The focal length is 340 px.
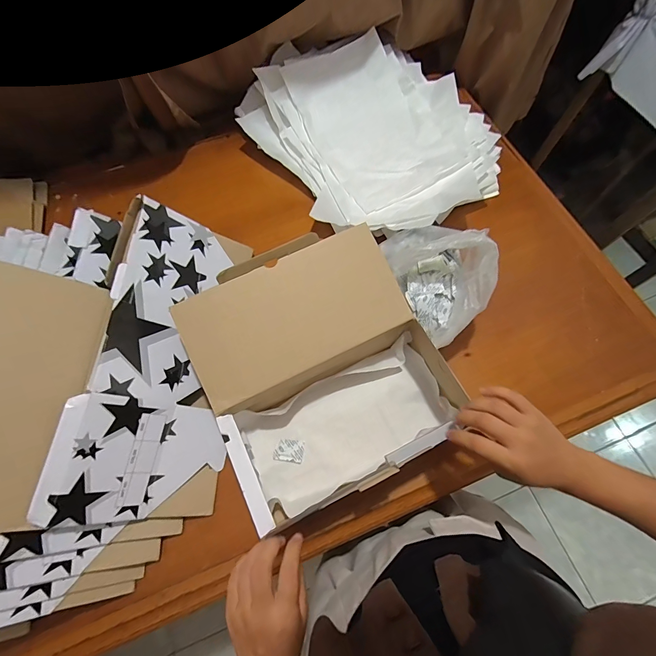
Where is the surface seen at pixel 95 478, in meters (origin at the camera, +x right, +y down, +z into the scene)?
(-0.264, 0.171, 0.386)

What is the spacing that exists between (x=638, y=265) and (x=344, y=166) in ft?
4.206

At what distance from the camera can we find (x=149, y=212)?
0.472 metres

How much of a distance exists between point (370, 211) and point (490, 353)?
307mm

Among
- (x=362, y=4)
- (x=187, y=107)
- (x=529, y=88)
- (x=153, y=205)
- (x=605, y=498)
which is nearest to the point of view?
(x=605, y=498)

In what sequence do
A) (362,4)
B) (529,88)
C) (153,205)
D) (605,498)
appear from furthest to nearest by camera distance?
(529,88)
(362,4)
(153,205)
(605,498)

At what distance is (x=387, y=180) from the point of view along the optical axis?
611mm

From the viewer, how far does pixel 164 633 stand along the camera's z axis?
3.208 feet

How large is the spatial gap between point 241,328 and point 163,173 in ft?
1.492

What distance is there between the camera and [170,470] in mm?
446

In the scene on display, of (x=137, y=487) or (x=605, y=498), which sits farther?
(x=137, y=487)

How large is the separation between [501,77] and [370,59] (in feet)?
0.902

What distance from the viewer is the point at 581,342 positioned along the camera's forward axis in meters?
0.535

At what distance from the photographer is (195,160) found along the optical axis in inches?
27.20

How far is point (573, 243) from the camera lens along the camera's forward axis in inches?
23.39

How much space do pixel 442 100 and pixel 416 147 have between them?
11.4cm

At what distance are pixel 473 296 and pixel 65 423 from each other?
1.667 feet

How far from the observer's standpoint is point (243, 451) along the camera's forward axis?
15.58 inches

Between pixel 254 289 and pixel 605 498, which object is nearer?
pixel 605 498

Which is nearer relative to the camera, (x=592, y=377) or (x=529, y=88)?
(x=592, y=377)

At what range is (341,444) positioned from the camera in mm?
484

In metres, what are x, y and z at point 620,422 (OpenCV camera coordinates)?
(0.993, 0.320, 1.154)

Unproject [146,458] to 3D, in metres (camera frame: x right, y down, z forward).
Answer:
(-0.228, 0.164, 0.427)
